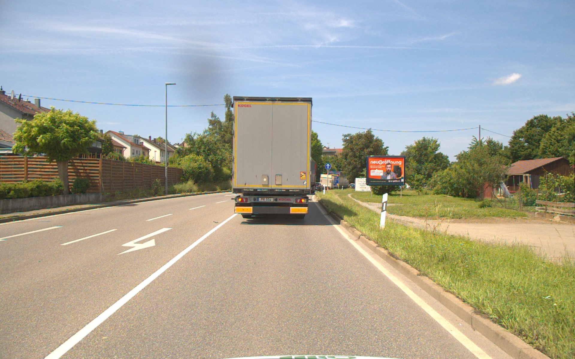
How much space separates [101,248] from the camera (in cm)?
992

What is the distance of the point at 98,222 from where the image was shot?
15607mm

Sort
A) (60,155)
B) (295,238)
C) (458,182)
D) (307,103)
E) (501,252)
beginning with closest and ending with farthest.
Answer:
(501,252) → (295,238) → (307,103) → (60,155) → (458,182)

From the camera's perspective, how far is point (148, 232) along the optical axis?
42.4 ft

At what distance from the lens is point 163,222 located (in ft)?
52.4

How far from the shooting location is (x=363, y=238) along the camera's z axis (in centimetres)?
1175

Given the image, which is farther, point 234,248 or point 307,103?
point 307,103

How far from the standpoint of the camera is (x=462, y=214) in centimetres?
2620

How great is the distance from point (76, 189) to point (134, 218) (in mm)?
7733

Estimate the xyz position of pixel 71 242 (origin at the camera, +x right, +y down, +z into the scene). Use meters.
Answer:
(-4.96, 1.42, 10.86)

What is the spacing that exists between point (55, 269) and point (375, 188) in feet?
166

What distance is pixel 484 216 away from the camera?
988 inches

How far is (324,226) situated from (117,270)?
28.0 feet

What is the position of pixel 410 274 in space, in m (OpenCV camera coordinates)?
(1.87, 1.47, 7.66)

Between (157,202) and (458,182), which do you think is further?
(458,182)

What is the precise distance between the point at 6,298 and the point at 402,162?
44894 mm

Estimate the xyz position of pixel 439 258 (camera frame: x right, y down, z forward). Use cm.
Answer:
(241, 128, 790)

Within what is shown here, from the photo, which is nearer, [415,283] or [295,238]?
[415,283]

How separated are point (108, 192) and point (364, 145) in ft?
162

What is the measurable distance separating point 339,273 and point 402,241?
2.71 meters

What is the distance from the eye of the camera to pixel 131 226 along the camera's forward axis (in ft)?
47.1

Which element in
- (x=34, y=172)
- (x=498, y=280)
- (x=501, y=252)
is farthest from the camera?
(x=34, y=172)

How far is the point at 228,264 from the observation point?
8.45 metres
